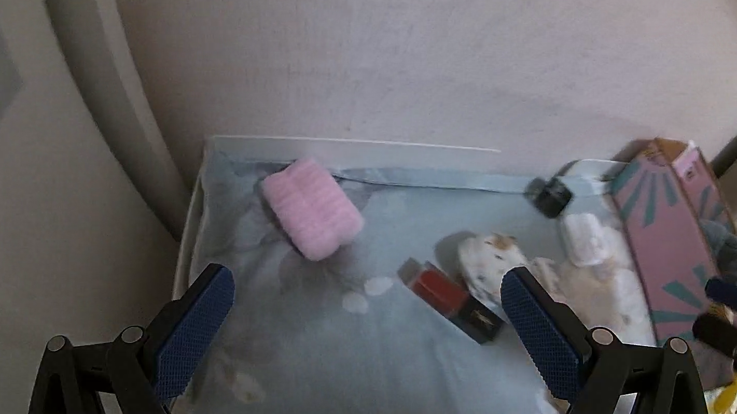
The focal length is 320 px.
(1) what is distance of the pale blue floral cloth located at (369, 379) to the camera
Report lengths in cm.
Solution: 20.9 centimetres
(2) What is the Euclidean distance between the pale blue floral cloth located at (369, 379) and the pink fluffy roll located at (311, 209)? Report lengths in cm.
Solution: 14.2 centimetres
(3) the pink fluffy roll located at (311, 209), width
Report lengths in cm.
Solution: 6.0 centimetres
